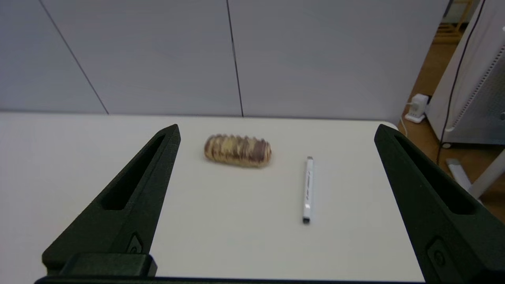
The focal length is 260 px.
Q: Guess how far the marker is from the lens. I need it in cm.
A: about 52.1 centimetres
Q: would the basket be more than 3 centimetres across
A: I can't find the basket in this picture.
